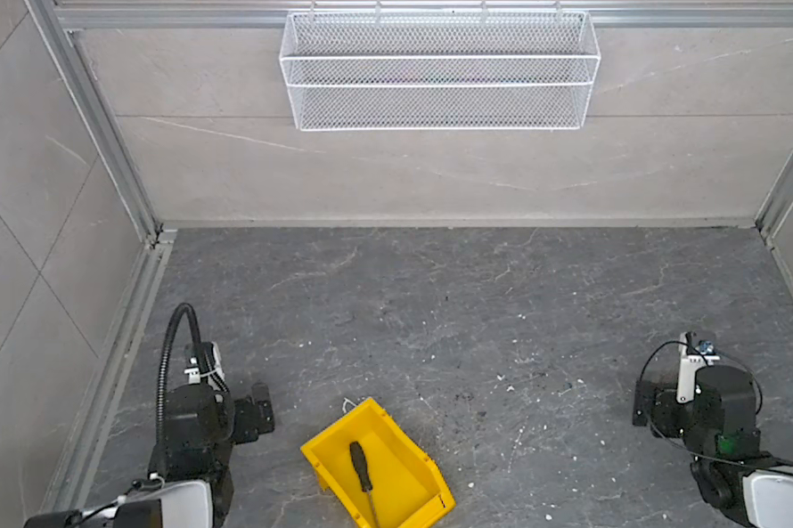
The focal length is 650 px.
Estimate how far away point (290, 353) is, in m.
1.05
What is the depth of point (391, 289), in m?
1.14
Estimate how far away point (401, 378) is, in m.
1.02
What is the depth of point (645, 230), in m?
1.24
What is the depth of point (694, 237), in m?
1.23
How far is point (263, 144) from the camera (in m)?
1.14
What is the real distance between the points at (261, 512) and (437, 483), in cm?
24.9
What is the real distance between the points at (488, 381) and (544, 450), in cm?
13.8
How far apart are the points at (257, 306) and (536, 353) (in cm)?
47.9
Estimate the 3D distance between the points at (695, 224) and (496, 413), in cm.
59.4
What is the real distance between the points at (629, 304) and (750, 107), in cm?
38.2
